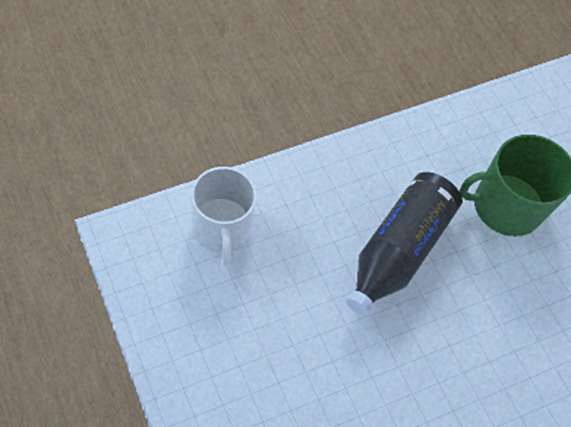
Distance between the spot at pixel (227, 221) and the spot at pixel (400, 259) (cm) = 20.9
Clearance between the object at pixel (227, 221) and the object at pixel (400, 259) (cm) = 13.7
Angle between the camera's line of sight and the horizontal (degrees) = 62
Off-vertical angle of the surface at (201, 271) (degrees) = 90
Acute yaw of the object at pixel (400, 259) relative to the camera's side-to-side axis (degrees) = 56
